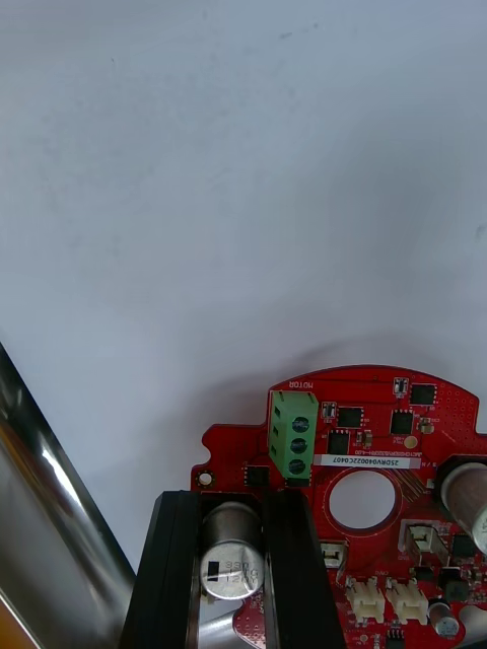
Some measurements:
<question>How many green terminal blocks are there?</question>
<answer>One.</answer>
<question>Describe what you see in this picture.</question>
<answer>A red circuit board with a round hole in it lies on a pale surface, and the black gripper fingers are around a silver cylindrical component at its left side. The board also carries a green terminal block, small black chips and white connectors. A shiny metallic object is at the lower left, and the upper part of the view is mostly empty.</answer>
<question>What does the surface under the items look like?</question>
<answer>A plain, pale bluish-white surface.</answer>
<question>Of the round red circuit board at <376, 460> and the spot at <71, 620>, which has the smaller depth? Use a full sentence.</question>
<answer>Between the round red circuit board at <376, 460> and the spot at <71, 620>, the one more in the foreground is the round red circuit board at <376, 460>.</answer>
